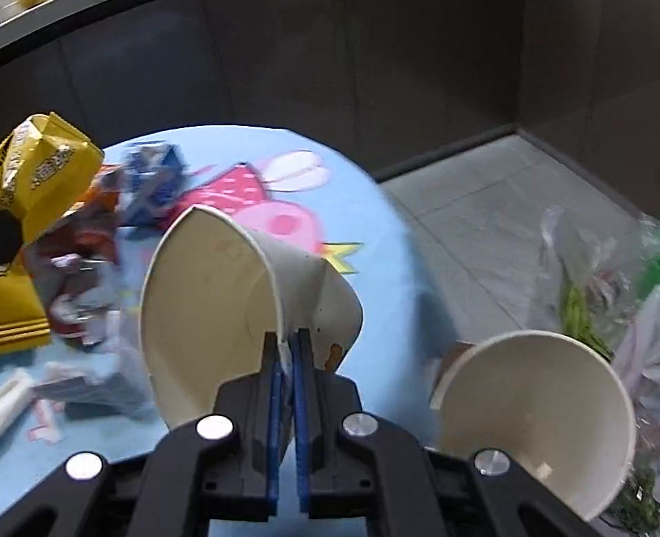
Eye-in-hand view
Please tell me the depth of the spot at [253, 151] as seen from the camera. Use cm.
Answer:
46.8 centimetres, roughly.
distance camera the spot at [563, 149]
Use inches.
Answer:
I'd say 50.4 inches.
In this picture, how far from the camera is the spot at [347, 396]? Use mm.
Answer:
Its depth is about 96 millimetres.
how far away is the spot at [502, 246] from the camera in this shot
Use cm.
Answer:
The camera is 110.4 centimetres from the spot at [502, 246].
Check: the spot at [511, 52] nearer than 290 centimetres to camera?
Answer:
yes
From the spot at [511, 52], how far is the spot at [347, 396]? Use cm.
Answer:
They're about 149.5 centimetres apart.
